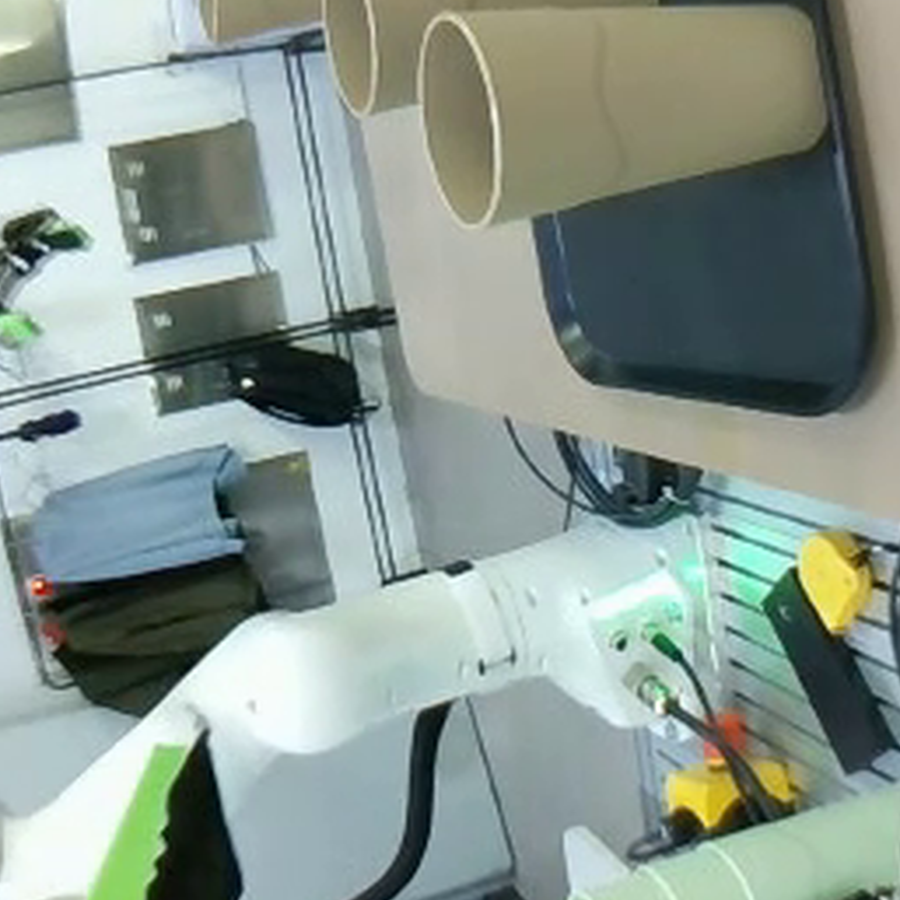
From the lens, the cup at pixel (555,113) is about 45.7 cm away.
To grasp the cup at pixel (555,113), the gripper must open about 7.2 cm.
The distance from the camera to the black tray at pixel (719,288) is 64.6 cm.
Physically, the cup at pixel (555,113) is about 16.7 cm in length.
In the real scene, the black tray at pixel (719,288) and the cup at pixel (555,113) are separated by 21.3 cm, point to point.
